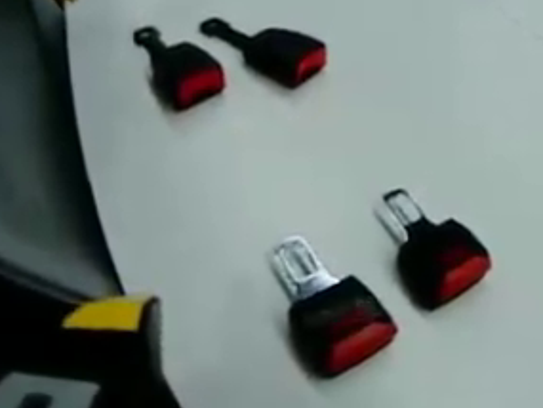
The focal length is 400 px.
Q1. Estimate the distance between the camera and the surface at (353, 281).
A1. 0.23 m

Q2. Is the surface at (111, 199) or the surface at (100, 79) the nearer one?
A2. The surface at (111, 199)

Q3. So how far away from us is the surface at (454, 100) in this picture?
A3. 0.35 m

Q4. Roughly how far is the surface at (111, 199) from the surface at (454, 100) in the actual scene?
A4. 0.32 m

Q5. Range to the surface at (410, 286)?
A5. 0.25 m

